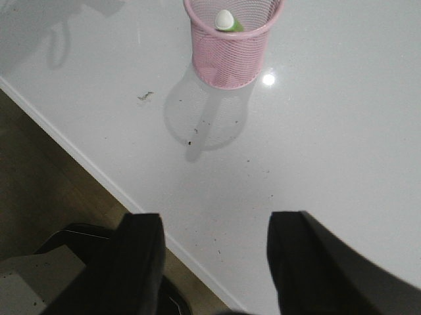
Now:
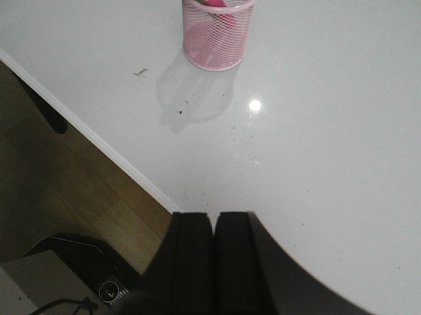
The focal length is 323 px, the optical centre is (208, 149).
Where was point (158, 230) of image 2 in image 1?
hidden
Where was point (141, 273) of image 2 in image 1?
hidden
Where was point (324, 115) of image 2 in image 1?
[350, 143]
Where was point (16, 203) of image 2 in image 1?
[29, 194]
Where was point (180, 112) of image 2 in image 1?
[189, 143]
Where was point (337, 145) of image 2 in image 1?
[364, 179]
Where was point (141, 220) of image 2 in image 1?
hidden
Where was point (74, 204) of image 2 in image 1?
[86, 194]
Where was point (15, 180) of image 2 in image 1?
[27, 170]
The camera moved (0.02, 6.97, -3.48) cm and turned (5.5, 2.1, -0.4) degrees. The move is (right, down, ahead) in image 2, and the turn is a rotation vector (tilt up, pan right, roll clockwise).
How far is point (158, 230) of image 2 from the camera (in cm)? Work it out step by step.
Same point in image 1: hidden, so can't triangulate
Estimated depth ≈ 110.6 cm
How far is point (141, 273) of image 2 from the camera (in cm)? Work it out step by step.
Same point in image 1: hidden, so can't triangulate
Estimated depth ≈ 104.9 cm
